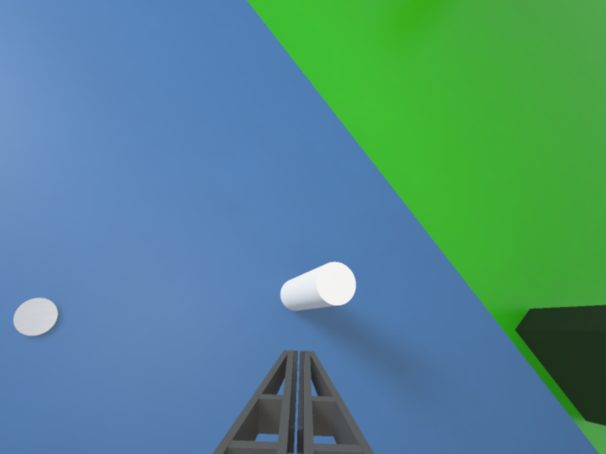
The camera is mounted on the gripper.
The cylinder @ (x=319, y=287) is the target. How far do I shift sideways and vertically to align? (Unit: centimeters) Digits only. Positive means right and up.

+1.1, +0.1

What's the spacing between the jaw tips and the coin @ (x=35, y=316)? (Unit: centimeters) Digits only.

20.0

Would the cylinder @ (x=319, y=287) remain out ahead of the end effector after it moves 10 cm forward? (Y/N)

N

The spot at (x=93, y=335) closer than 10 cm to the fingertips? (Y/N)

N

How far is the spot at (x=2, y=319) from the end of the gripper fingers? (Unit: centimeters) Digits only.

21.4

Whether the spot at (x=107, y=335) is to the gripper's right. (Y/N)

N

